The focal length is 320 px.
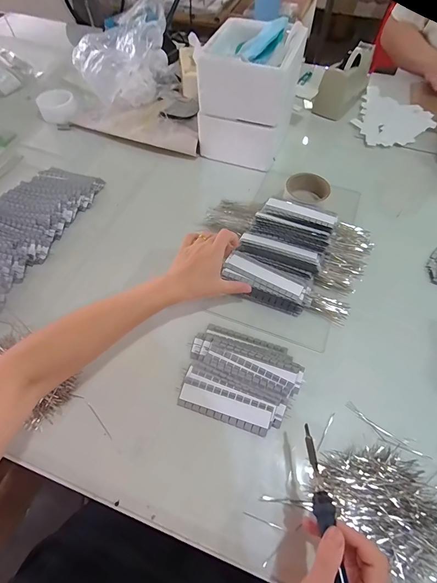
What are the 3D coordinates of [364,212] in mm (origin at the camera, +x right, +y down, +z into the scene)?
(298, -160, 645)

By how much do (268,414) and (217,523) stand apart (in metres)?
0.139

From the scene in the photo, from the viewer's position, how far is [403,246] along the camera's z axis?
594 mm

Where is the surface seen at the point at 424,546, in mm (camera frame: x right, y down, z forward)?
(235, 291, 361)

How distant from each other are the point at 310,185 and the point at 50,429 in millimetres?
613

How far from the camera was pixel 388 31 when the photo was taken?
1027 mm

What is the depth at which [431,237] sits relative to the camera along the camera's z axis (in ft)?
2.006

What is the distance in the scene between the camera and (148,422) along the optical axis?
428 millimetres

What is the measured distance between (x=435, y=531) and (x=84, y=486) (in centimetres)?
42.0

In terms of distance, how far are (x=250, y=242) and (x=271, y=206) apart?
0.109 meters

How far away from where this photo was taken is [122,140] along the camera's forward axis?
0.749m

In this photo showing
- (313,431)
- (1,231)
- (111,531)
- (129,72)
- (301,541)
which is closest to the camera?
(301,541)

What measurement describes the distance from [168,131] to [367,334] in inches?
24.63

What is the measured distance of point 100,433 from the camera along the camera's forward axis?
41.9 centimetres

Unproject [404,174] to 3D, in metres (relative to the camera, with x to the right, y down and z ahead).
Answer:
(0.415, -0.261, 0.706)

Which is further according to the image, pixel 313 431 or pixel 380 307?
pixel 380 307

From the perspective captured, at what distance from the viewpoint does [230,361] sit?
1.490 feet

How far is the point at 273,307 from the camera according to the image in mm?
519

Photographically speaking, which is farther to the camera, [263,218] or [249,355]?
[263,218]

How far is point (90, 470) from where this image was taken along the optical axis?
0.397 metres

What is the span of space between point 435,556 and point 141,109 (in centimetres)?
102.8

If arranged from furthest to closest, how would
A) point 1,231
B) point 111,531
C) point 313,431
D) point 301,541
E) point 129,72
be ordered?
point 129,72 > point 1,231 > point 111,531 > point 313,431 > point 301,541

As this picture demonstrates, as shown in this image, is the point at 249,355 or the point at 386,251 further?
the point at 386,251
